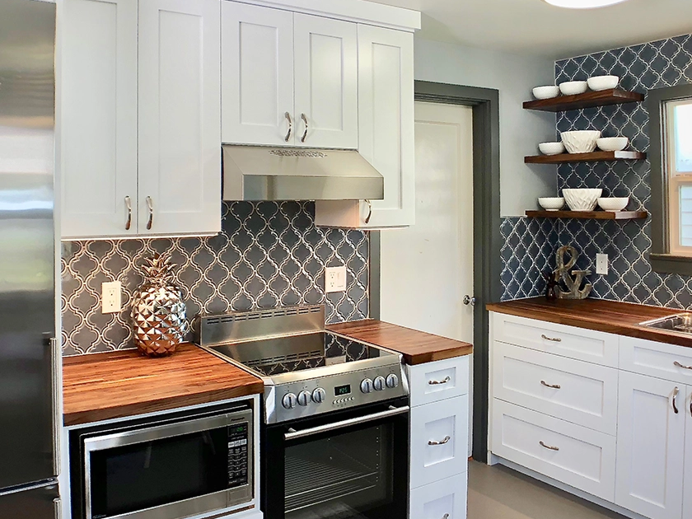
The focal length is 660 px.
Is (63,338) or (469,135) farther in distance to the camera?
(469,135)

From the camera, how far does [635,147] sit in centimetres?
372

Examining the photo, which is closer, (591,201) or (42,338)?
(42,338)

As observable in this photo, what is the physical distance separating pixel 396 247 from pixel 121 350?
159cm

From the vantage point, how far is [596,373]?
3.23m

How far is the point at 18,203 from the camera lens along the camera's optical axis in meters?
1.59

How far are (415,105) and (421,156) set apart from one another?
0.28 m

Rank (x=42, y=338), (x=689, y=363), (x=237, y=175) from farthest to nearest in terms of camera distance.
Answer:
1. (x=689, y=363)
2. (x=237, y=175)
3. (x=42, y=338)

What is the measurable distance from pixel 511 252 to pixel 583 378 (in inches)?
34.4

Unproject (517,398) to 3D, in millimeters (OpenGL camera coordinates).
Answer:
(919, -750, -3616)

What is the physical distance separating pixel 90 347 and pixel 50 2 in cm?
131

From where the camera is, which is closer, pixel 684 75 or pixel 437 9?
pixel 437 9

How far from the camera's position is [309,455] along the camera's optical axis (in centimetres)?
227

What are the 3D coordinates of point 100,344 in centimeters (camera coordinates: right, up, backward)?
(-95, -33, -250)

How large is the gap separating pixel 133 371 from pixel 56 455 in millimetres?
559

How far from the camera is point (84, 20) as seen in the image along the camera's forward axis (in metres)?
2.12

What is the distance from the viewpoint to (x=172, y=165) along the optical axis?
232 cm

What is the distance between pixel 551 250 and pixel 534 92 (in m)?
0.96

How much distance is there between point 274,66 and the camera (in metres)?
2.55

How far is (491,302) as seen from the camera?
3769 mm

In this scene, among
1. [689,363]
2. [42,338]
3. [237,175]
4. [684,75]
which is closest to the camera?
[42,338]

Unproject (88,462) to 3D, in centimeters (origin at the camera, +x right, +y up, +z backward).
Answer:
(-73, -58, -181)

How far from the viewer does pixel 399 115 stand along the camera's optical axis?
9.57 ft
